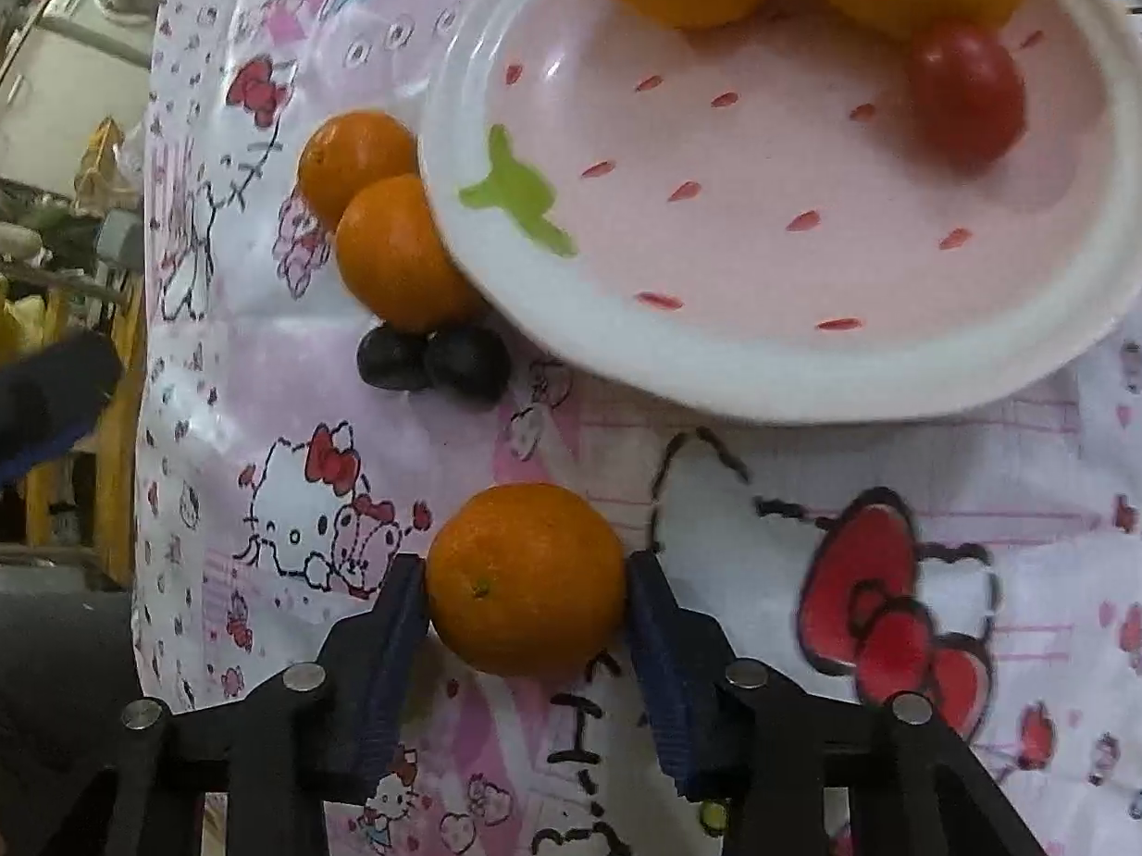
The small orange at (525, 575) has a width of 4.0 cm.
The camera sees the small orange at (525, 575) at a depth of 10.4 cm.
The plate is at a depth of 12.3 cm.
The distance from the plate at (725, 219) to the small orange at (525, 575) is 9.2 cm.
